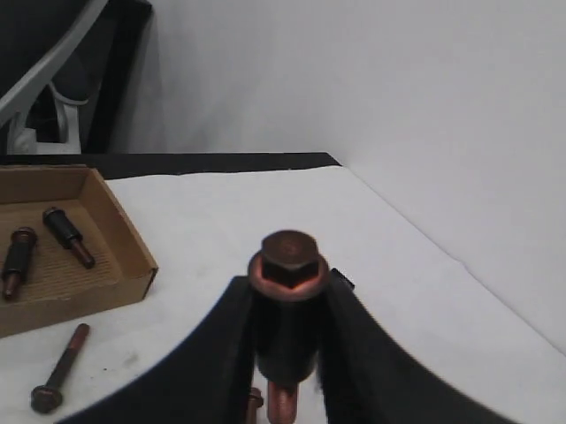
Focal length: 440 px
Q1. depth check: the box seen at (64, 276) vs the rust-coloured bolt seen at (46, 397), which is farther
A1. the box

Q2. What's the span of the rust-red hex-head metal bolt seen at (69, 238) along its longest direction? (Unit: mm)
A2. 72 mm

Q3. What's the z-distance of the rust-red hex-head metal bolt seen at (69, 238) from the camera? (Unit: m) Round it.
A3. 0.40 m

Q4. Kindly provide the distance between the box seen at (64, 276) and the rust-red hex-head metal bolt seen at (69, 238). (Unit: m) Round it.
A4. 0.04 m

